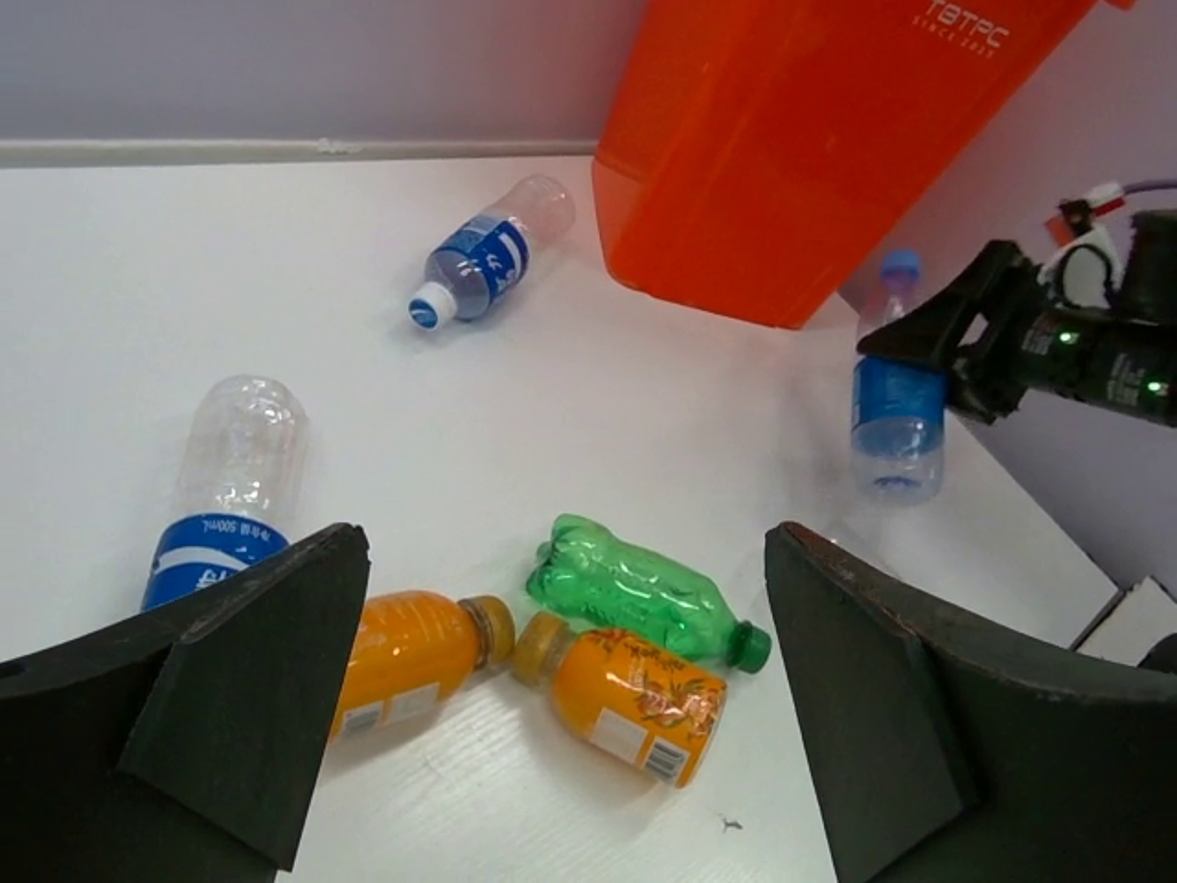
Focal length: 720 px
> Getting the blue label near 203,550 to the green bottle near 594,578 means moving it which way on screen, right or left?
right
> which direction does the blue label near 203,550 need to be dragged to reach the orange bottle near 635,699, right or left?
right
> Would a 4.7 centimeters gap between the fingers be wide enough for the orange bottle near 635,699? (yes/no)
no
